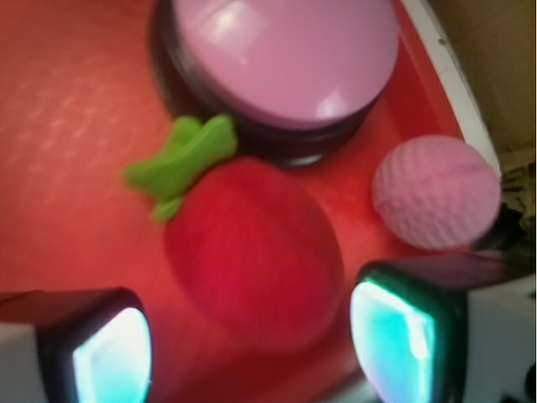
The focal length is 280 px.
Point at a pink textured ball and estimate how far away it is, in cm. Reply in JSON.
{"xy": [436, 193], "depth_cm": 8.3}
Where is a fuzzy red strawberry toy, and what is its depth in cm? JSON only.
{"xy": [252, 253], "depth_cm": 6.4}
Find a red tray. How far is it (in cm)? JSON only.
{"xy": [76, 126], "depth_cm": 9.2}
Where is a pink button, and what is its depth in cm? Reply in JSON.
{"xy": [285, 54], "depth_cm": 7.7}
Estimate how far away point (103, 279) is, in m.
0.09
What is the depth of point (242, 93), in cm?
7.5
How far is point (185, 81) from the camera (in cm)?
8.1
